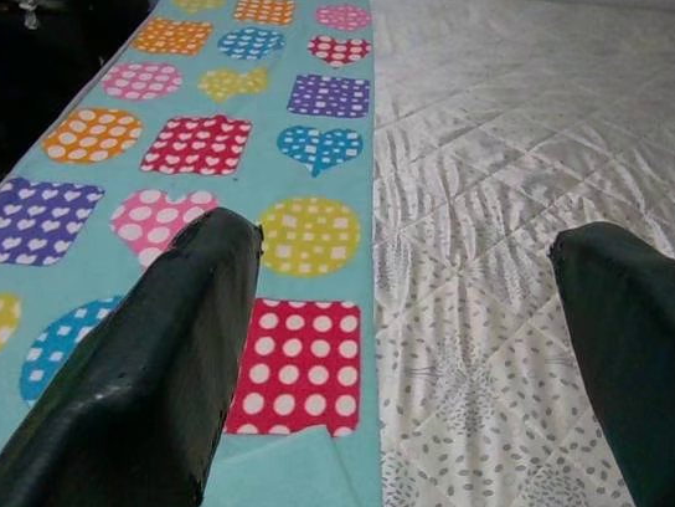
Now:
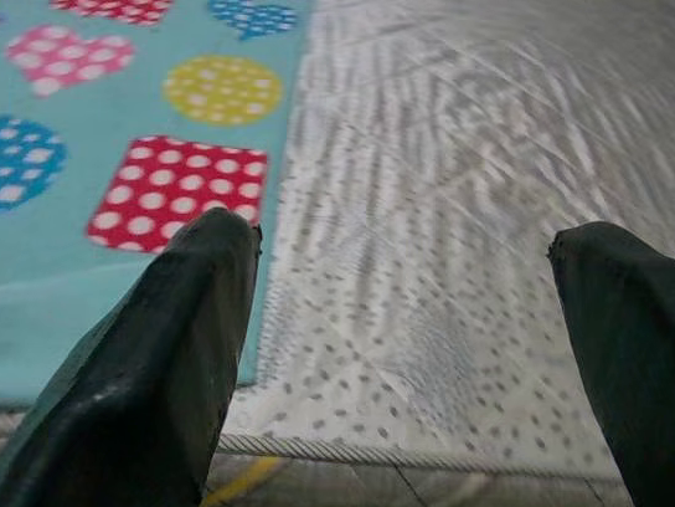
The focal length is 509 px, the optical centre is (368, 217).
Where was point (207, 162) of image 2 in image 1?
[303, 322]
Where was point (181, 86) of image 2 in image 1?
[268, 238]
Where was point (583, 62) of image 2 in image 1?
[648, 141]
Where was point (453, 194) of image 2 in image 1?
[544, 324]
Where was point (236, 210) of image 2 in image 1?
[338, 375]
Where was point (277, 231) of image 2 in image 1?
[380, 393]
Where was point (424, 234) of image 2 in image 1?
[524, 377]
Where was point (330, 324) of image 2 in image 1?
[448, 499]
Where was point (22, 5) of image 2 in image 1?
[119, 172]
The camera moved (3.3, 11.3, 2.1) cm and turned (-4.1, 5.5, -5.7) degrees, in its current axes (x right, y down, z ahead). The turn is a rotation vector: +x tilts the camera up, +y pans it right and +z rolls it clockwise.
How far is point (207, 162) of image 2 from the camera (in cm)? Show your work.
Match in image 1: (303, 322)
Lens distortion: small
Without the rotation = (303, 322) rotated by (4.1, -5.5, 5.7) degrees = (245, 277)
Disparity in y = 277 - 162 = 115 px
Pixels from centre = 277 - 217 = 60 px
Depth = (focal length * move down - pixels from centre * move ahead) / disparity = (509 * 11.3 - 60 * 2.1) / 115 = (5751.7 - 126) / 115 = 5625.7 / 115 = 48.9 cm
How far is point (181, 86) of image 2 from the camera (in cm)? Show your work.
Match in image 1: (268, 238)
Lens distortion: small
Without the rotation = (268, 238) rotated by (4.1, -5.5, 5.7) degrees = (216, 189)
Disparity in y = 189 - 86 = 103 px
Pixels from centre = 189 - 217 = -28 px
Depth = (focal length * move down - pixels from centre * move ahead) / disparity = (509 * 11.3 - (-28) * 2.1) / 103 = (5751.7 - (-58.8)) / 103 = 5810.5 / 103 = 56.4 cm
